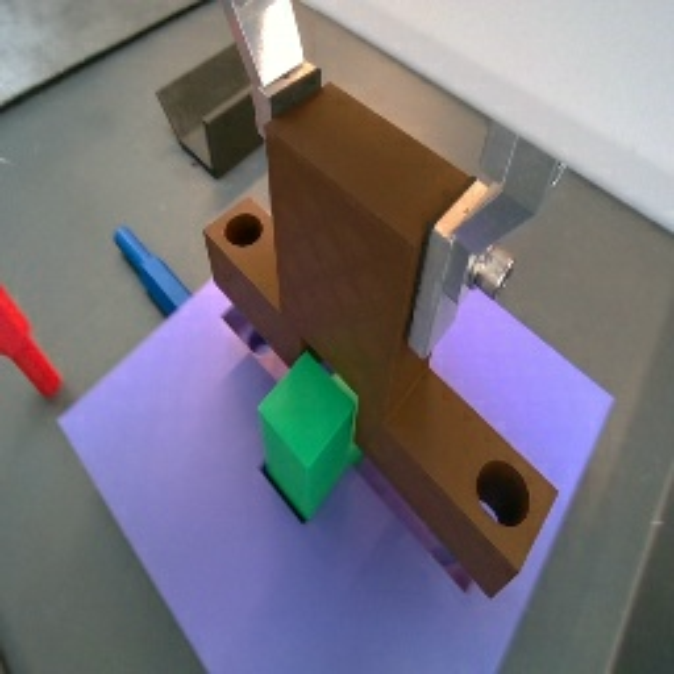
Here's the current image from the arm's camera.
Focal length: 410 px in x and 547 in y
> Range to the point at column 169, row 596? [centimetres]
I'd estimate 19.1 cm.
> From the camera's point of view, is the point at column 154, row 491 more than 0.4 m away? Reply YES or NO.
NO
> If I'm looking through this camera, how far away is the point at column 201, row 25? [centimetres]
Its depth is about 53.5 cm.
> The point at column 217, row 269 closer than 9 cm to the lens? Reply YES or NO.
NO
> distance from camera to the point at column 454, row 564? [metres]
That's 0.223 m.
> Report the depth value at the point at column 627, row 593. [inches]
Looks like 9.7 in.
